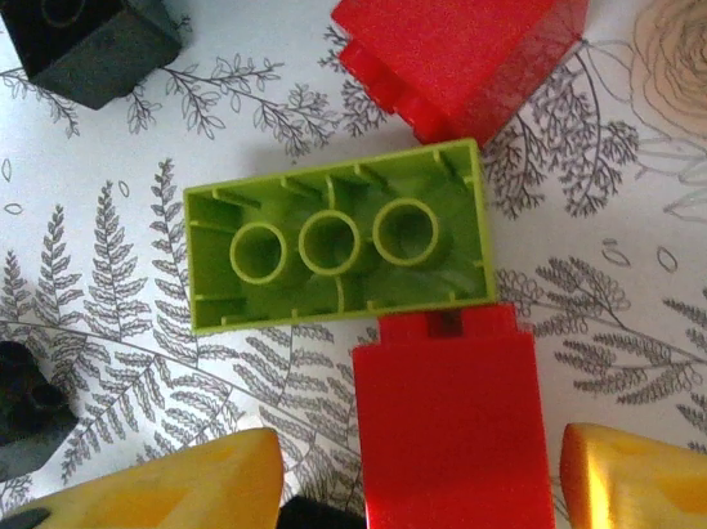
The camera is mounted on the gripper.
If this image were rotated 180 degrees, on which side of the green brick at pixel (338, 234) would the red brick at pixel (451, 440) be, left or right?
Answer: left
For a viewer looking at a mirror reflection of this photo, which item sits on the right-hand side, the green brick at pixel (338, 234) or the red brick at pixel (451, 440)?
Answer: the green brick
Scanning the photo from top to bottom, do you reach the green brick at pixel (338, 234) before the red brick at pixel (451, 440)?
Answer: yes
